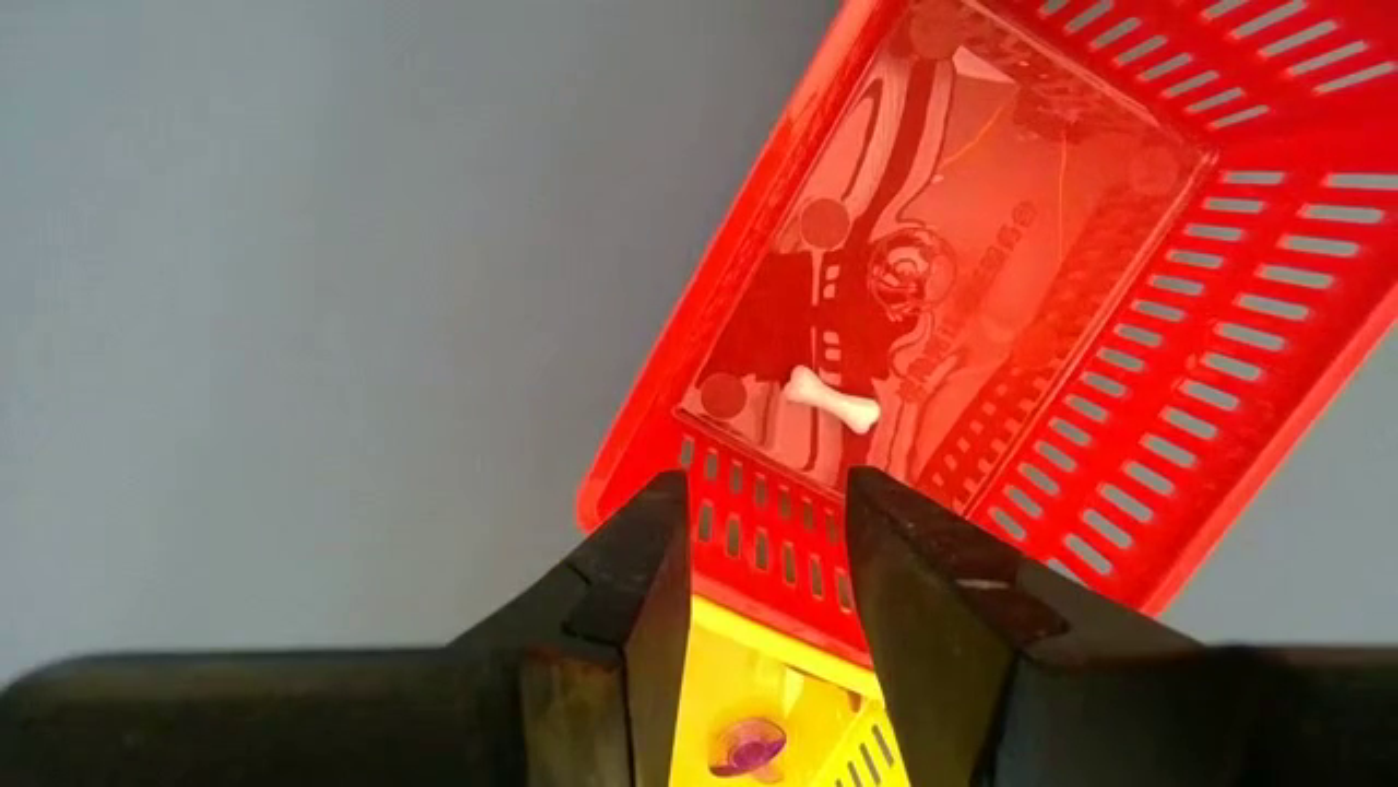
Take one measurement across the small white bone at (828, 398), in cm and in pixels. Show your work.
Physical span ≈ 2.5 cm
Opposite edges: (788, 379), (875, 421)
Apparent span = sqrt((875 - 788)^2 + (421 - 379)^2) = 97 px
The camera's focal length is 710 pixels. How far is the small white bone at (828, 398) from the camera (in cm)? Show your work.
Distance from the camera = focal length * physical span / apparent span = 710 * 2.5 / 97 = 18.3 cm
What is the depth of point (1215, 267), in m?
0.160
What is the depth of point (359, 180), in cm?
17.4
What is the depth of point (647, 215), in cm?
17.6
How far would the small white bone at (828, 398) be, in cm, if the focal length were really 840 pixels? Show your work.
Distance from the camera = focal length * physical span / apparent span = 840 * 2.5 / 97 = 21.6 cm
